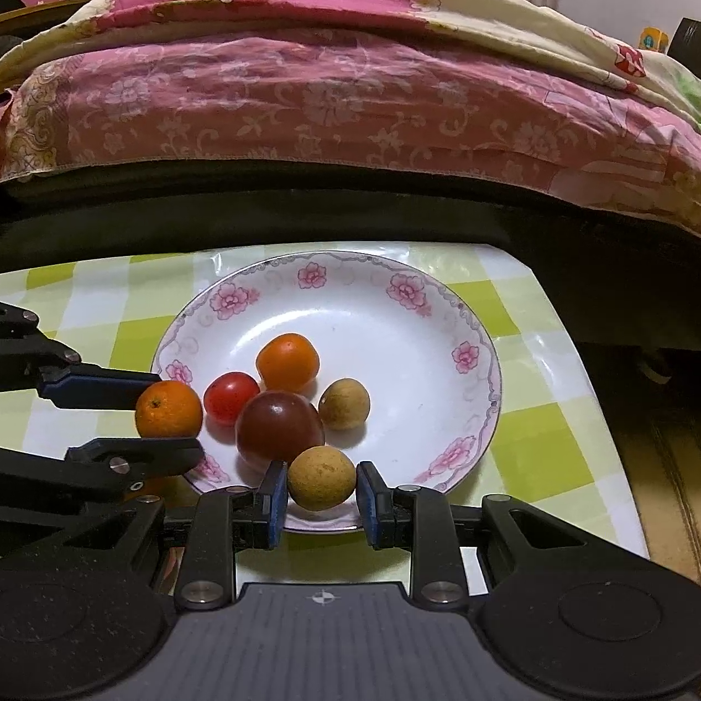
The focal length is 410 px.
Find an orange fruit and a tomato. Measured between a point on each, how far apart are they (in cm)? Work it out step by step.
Orange fruit: at (287, 365), depth ~ 21.0 cm
Tomato: at (226, 397), depth ~ 19.9 cm
Gap across the image ~ 3.4 cm
Depth gap = 21.0 - 19.9 = 1.1 cm
Distance = sqrt(gap across the image**2 + depth gap**2) = sqrt(3.4**2 + 1.1**2) = 3.6 cm
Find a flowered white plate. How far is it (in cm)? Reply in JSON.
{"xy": [382, 323], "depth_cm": 25.6}
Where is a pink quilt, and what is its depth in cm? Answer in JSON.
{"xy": [305, 95], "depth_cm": 24.8}
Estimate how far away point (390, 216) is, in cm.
30.7
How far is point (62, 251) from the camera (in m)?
0.321
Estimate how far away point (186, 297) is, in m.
0.287
